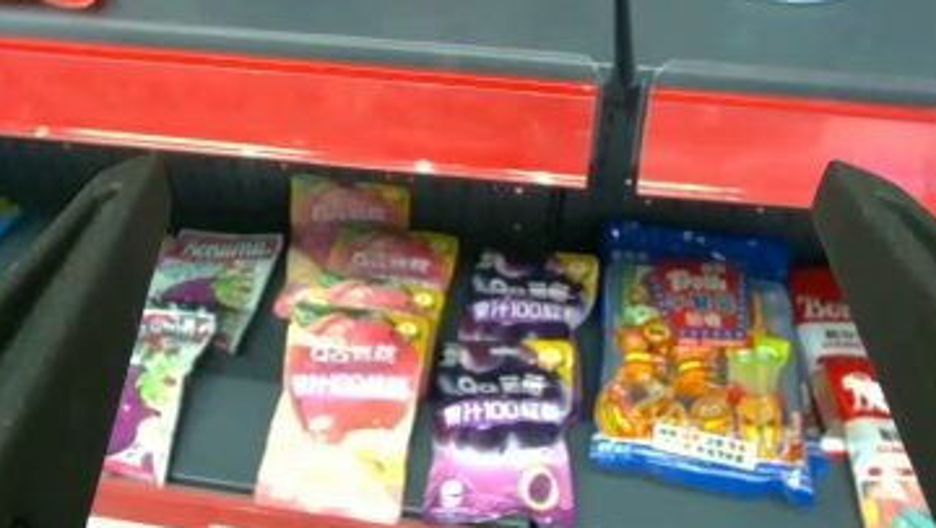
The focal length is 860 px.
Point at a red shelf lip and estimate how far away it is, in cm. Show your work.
Location: (461, 123)
Edge pixels: (94, 141), (101, 45)
Size in the image = √((101 − 94)² + (141 − 45)²) = 96 px
Real size ≈ 4.0 cm
Depth = focal length × real size ÷ size in the image = 860 × 4.0 ÷ 96 = 35.8 cm
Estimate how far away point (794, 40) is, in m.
0.341
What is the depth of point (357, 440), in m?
0.653
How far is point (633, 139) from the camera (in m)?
0.336
